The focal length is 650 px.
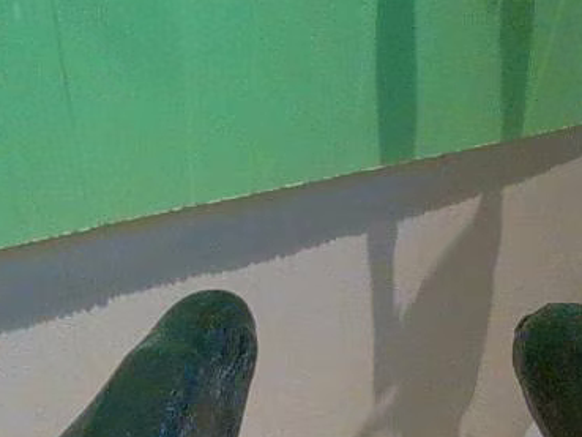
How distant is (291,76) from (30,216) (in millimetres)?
115

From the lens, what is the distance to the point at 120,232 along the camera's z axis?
0.275 m

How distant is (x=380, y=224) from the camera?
0.366 metres

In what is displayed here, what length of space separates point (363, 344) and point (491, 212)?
12.1 centimetres

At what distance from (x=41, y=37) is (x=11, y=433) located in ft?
0.628

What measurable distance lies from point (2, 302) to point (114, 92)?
0.099 metres

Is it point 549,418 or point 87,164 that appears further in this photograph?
point 87,164

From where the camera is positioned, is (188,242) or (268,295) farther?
(268,295)

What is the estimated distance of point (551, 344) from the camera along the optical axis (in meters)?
0.089

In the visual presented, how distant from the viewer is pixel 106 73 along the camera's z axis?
0.235 metres

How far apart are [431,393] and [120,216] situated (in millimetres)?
338

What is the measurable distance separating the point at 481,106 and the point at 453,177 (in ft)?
0.174

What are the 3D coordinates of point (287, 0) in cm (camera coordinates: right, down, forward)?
(-0.1, -8.2, 25.6)

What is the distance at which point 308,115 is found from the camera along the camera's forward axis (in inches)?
11.32

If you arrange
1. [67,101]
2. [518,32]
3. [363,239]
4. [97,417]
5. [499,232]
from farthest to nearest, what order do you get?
[499,232], [363,239], [518,32], [67,101], [97,417]

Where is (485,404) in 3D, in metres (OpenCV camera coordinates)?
(0.181, 0.173, 0.578)

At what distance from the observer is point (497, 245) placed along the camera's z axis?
0.440 m

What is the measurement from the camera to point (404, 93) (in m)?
0.307

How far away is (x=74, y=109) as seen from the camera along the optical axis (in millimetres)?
236

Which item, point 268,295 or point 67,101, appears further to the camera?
point 268,295

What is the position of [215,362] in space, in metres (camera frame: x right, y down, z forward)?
(-0.009, 0.018, 0.081)

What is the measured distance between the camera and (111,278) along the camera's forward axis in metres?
0.288

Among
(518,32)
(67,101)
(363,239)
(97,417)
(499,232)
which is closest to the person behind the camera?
(97,417)
